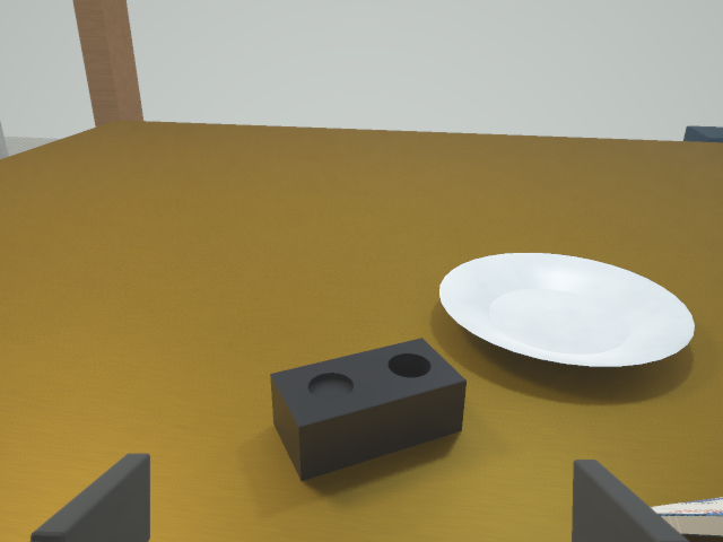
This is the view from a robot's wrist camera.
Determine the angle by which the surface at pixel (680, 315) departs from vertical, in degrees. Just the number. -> 68
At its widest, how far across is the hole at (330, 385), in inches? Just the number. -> 0.9
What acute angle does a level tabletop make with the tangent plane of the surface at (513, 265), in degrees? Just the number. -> 24
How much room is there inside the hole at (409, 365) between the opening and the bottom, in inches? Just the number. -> 0.5
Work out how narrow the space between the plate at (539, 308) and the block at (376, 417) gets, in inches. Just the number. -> 1.8
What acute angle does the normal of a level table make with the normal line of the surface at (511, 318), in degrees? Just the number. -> 0
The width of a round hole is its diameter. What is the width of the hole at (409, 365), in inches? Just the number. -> 0.9
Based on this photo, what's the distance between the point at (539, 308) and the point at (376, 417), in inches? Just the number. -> 7.8
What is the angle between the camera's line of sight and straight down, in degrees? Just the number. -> 65
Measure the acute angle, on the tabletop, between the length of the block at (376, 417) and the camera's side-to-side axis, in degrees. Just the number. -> 24
